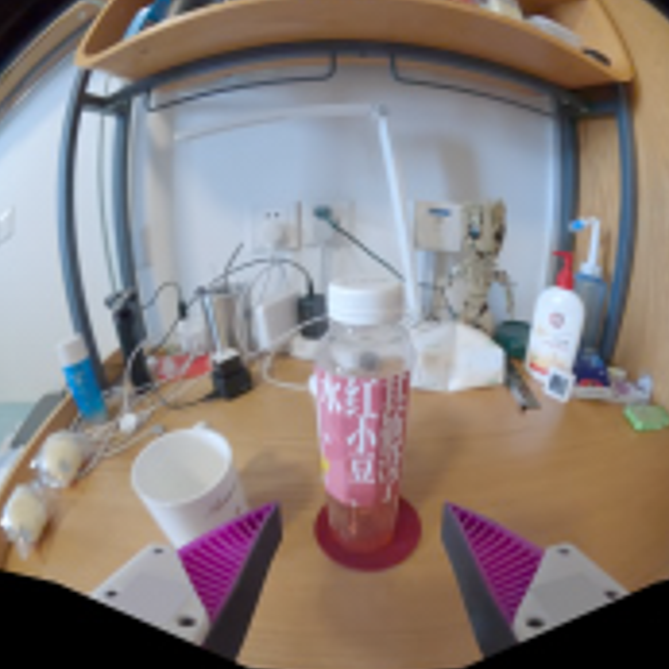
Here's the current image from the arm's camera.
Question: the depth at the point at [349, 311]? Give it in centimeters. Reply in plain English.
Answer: The depth of the point at [349, 311] is 15.8 centimeters.

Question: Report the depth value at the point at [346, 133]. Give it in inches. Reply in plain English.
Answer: The camera sees the point at [346, 133] at a depth of 19.6 inches.

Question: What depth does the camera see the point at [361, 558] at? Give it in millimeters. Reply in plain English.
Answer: Seen from the camera, the point at [361, 558] lies at a depth of 210 millimeters.

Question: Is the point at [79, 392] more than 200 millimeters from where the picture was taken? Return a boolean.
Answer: True

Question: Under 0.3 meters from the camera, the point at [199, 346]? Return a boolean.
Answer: False

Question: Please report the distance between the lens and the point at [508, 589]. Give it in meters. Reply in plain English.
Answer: The estimated depth of the point at [508, 589] from the camera is 0.067 meters.

